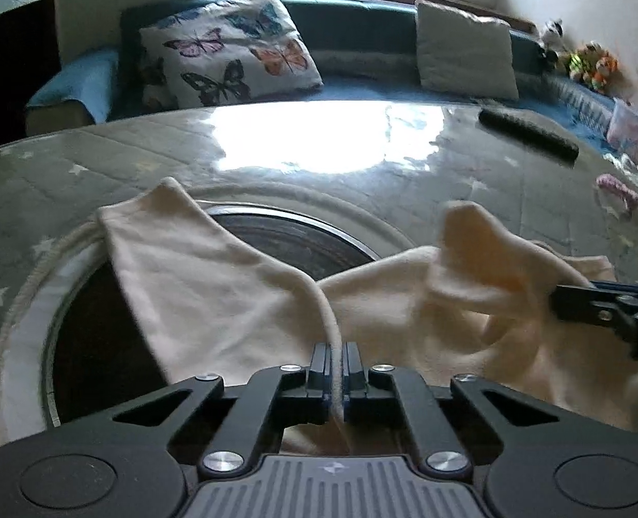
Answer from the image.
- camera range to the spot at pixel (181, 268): 24.5 cm.
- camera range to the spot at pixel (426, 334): 19.3 cm.
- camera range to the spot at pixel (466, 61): 164.6 cm.
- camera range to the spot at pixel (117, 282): 23.8 cm.
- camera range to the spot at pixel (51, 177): 32.3 cm.
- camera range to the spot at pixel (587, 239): 31.7 cm.
